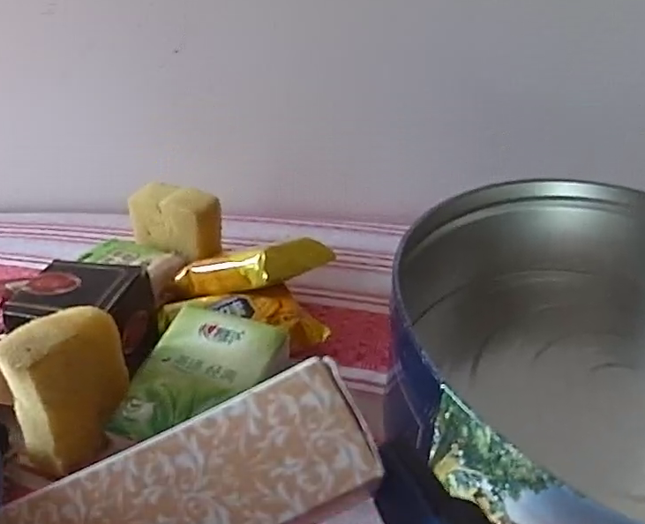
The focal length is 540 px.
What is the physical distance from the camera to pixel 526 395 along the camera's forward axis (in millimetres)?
251

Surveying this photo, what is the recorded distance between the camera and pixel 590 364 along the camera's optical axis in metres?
0.269

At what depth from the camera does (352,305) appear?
0.323 m

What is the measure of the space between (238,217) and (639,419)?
331 millimetres

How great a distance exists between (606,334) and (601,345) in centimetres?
1.3

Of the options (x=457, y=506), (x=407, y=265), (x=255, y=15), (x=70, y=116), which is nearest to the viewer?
(x=457, y=506)

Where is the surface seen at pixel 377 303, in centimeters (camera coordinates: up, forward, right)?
(-2.5, 32.4, 3.3)

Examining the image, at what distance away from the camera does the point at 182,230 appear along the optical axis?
0.327 m

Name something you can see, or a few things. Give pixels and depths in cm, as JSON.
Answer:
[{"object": "open blue round tin", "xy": [639, 386], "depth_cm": 25.1}, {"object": "beige patterned carton", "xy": [192, 493], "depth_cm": 9.1}]

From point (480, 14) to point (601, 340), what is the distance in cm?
22.3

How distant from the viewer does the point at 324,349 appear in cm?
28.5

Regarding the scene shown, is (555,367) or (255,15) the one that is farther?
(255,15)

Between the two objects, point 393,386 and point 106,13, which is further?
point 106,13

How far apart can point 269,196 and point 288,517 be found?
1.190 feet

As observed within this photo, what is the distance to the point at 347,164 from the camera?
0.412 metres

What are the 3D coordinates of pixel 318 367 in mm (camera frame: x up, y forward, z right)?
(-20, 100, 0)

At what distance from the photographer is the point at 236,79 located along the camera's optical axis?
39.3cm

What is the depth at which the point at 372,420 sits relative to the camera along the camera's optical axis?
0.239 metres
